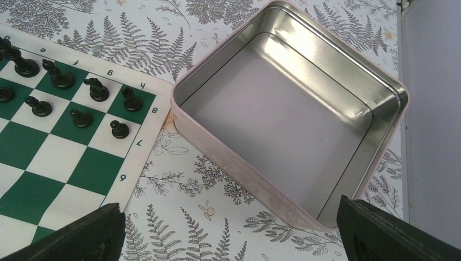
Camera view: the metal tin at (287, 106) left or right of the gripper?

right

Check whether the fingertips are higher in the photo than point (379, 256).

yes

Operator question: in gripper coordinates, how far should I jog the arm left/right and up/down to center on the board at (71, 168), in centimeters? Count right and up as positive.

(-15.1, -4.8)

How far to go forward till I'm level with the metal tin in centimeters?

19.3

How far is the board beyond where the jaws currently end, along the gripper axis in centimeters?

10.1

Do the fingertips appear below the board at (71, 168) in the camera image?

yes

